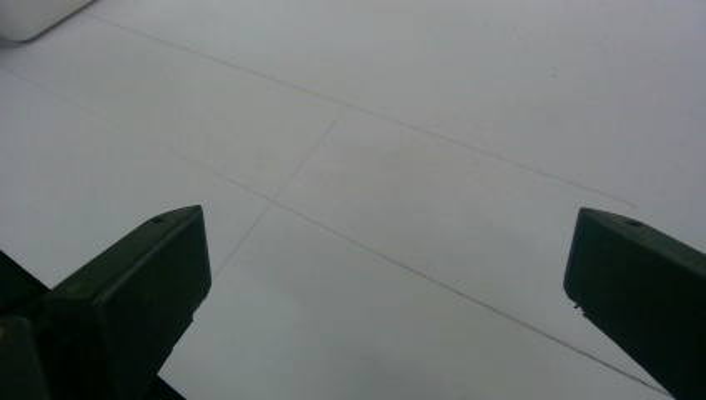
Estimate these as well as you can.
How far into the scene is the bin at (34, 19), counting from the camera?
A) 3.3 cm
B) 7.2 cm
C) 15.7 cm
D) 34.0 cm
D
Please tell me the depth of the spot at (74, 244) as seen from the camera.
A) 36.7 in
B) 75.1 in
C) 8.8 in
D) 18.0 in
C
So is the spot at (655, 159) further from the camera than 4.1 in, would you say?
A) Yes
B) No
A
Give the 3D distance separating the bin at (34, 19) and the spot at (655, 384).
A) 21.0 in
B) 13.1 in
A
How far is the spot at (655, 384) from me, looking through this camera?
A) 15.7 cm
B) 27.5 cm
A
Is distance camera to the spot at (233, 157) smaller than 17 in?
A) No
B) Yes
B
